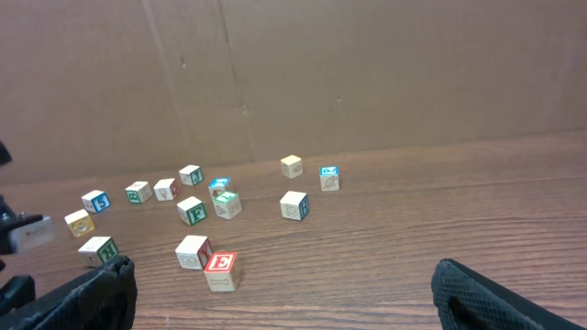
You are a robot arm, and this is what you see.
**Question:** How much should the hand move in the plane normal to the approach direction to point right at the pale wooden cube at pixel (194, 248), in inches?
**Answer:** 4.7 to the left; 6.9 down

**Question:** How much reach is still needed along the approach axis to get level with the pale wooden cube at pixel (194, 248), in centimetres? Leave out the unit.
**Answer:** 21.5

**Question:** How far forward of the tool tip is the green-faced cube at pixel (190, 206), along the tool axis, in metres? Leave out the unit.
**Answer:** 0.315

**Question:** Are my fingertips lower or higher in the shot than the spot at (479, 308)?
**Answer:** higher

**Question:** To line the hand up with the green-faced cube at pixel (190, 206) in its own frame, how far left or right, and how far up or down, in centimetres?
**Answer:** 15.7 to the left; 17.8 down

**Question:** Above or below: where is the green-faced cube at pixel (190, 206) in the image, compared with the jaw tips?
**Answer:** above

